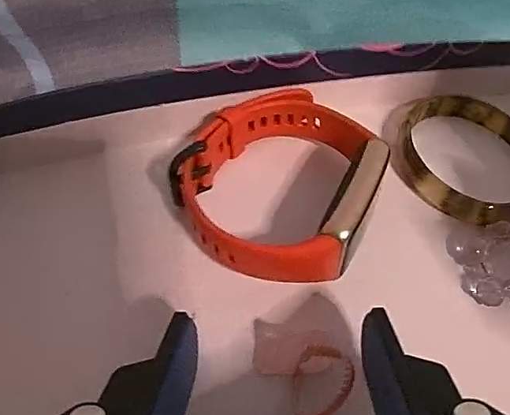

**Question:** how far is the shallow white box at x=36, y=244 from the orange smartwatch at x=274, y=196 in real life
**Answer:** I'd say 0.081 metres.

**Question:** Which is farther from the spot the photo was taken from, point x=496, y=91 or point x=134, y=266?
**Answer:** point x=496, y=91

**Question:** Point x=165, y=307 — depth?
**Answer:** Estimated at 0.138 metres.

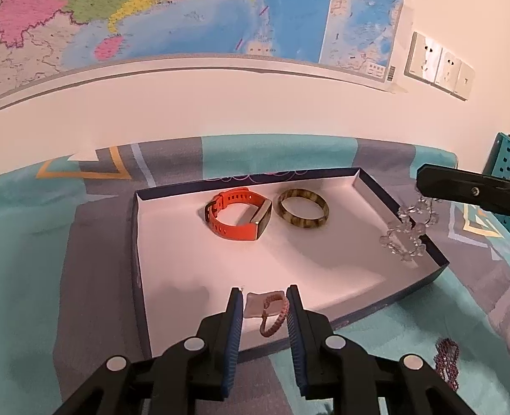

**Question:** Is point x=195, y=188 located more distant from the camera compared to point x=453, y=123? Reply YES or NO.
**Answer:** NO.

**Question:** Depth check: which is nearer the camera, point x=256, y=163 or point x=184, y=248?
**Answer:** The nearer one is point x=184, y=248.

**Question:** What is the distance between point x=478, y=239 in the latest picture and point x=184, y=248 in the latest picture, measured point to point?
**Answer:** I get 0.439 metres.

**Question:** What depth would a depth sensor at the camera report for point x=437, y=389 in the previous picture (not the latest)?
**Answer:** I'd say 0.084 metres.

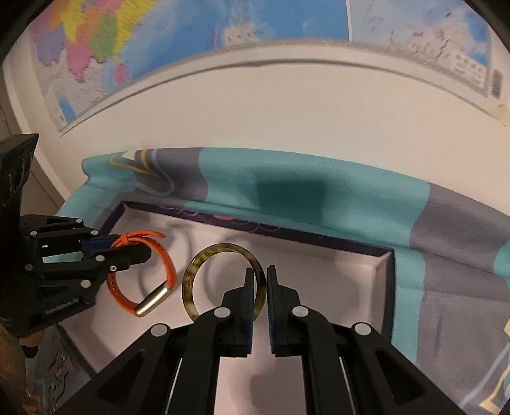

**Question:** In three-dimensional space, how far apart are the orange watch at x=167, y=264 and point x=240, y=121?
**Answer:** approx 0.154 metres

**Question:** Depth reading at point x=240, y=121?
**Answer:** Around 0.198 metres.

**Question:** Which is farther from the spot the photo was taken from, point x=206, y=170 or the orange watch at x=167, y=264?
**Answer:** Point x=206, y=170 sits farther back.

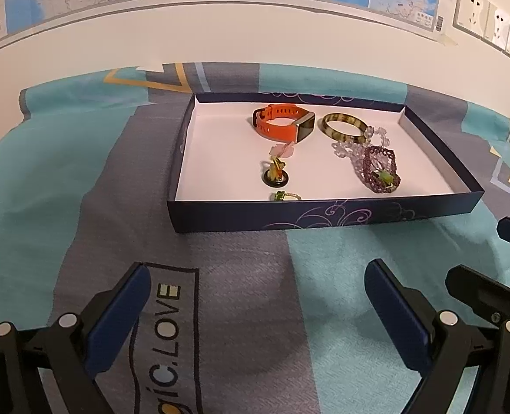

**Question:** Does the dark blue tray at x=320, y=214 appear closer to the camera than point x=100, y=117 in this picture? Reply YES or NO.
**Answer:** YES.

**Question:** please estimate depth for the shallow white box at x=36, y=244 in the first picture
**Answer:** I'd say 0.148 metres.

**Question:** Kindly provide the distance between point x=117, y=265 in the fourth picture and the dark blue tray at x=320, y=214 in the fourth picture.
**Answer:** 0.148 metres or so.

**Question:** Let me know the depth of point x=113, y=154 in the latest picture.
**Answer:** 0.249 metres or so.

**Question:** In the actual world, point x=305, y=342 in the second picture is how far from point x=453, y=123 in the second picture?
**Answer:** About 0.653 metres.

